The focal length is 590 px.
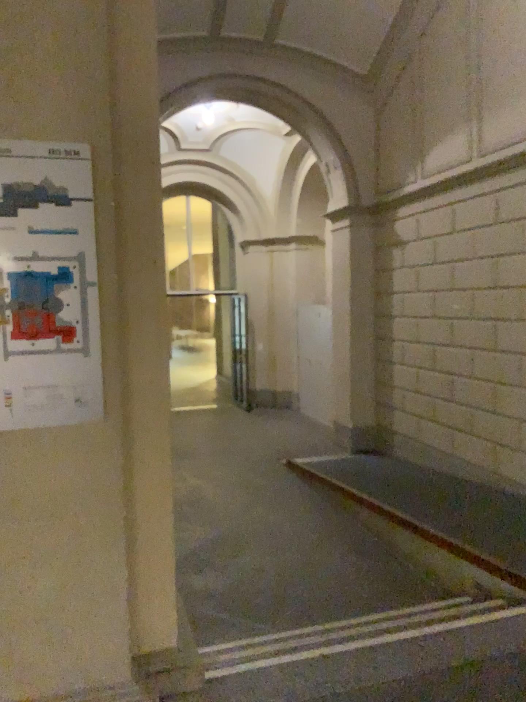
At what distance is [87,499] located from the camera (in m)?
1.98

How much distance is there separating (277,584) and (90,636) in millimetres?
2312

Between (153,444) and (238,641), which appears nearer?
(153,444)

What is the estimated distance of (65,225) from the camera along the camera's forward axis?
6.19 ft

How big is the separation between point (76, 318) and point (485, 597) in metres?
2.80

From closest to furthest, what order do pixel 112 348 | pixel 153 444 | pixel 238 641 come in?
1. pixel 112 348
2. pixel 153 444
3. pixel 238 641

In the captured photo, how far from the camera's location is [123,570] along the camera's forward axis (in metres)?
2.03

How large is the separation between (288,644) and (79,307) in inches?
74.8

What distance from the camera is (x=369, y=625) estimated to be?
3.05 meters

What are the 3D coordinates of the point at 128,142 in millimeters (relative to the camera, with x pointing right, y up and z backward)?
(-474, 722, -2074)

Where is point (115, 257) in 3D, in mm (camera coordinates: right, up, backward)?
(-511, 312, -2031)

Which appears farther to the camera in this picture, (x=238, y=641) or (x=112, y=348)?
(x=238, y=641)

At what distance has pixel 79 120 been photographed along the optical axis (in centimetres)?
188

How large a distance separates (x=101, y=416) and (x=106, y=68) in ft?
3.80

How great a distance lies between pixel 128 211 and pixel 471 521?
352 cm

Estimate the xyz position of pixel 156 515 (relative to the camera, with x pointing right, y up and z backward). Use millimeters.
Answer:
(-398, -614, -2184)

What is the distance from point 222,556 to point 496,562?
2.10 m

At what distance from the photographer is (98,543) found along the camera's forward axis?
2.00 meters

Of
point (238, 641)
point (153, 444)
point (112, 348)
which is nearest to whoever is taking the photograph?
point (112, 348)

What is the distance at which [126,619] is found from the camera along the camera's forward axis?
206cm

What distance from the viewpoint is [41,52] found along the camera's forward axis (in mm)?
1841

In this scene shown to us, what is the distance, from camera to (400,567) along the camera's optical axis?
14.0ft
